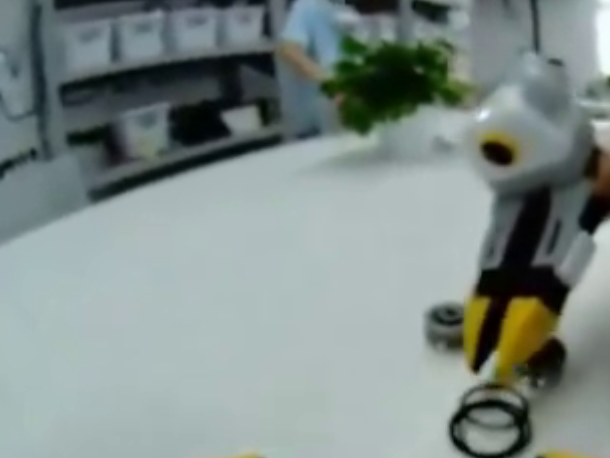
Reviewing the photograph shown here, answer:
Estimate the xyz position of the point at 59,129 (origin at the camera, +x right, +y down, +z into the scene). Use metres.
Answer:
(-1.321, -0.531, 1.951)

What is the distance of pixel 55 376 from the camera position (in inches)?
13.07

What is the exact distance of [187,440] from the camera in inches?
9.69

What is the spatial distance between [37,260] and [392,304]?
67.2cm

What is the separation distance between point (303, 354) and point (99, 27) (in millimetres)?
2232

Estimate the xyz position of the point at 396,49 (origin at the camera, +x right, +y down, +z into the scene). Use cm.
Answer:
(19.4, -41.7, 90.8)

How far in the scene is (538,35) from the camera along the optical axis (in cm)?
189.2

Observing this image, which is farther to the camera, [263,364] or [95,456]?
[263,364]

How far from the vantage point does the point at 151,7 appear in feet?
7.964

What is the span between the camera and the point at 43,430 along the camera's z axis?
0.263 meters

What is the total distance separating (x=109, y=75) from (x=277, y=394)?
2.352 m

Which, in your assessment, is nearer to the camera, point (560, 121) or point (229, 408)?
point (560, 121)

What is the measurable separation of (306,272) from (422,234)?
0.523 ft

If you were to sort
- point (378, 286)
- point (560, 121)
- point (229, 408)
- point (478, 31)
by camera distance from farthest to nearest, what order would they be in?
point (478, 31)
point (378, 286)
point (229, 408)
point (560, 121)

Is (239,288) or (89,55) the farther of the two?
(89,55)

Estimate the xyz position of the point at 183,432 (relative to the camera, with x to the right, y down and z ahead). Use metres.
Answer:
(-0.086, 0.131, 0.254)

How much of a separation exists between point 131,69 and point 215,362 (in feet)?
7.351

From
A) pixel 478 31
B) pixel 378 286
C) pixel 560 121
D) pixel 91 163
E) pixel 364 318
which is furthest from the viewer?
pixel 478 31

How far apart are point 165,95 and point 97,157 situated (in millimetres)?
608

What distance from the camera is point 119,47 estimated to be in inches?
79.34

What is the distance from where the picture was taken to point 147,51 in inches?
83.27

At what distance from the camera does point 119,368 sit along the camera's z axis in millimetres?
335

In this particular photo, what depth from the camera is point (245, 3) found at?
107.18 inches
